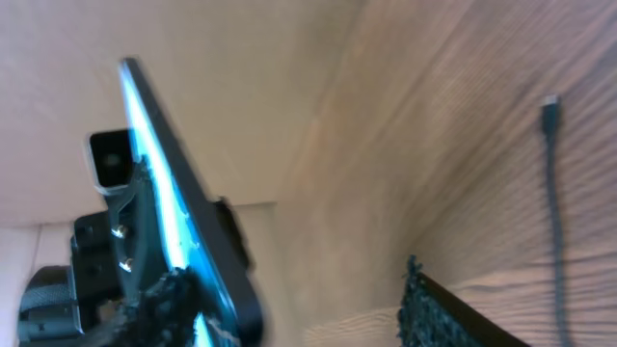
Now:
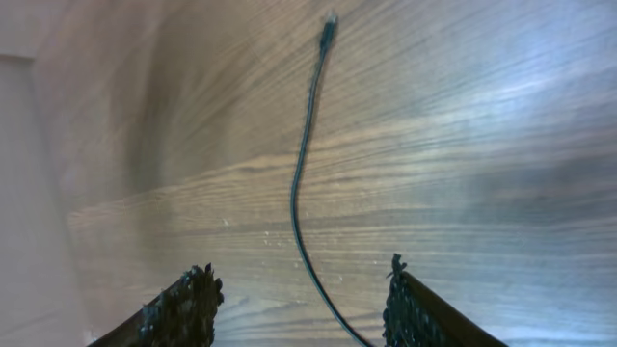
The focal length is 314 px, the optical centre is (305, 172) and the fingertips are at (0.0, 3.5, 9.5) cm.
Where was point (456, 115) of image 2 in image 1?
out of view
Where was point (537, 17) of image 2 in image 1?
out of view
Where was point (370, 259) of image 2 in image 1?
out of view
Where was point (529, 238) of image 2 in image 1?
out of view
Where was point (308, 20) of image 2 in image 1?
[515, 109]
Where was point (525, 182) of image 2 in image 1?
out of view
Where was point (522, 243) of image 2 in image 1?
out of view
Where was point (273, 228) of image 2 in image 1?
out of view
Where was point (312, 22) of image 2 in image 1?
[522, 110]
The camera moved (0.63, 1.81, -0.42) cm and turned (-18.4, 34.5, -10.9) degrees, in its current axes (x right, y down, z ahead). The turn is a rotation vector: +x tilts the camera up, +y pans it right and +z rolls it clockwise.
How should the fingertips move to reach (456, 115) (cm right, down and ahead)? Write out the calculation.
Same point in image 1: out of view, so can't triangulate
Estimated depth ≈ 22.2 cm
Right of the camera = (x - centre x) · depth / focal length = (456 - 305) · 22.2 / 314 = 10.7 cm
Down from the camera = (y - centre y) · depth / focal length = (115 - 172) · 22.2 / 314 = -4.0 cm
Offset = (right, down, depth) - fingertips = (10.7, -4.0, 22.2) - (0.0, 3.5, 9.5) = (10.7, -7.5, 12.7) cm
Would closing now pinch that exact spot? no
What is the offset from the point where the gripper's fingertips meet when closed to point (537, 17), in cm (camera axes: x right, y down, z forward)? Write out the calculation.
Same point in image 1: out of view, so can't triangulate
Estimated depth ≈ 18.8 cm
Right of the camera ≈ 14.1 cm
Down from the camera ≈ -9.4 cm
Offset = (right, down, depth) - fingertips = (14.1, -9.4, 18.8) - (0.0, 3.5, 9.5) = (14.1, -12.9, 9.3) cm
Would closing now pinch that exact spot? no
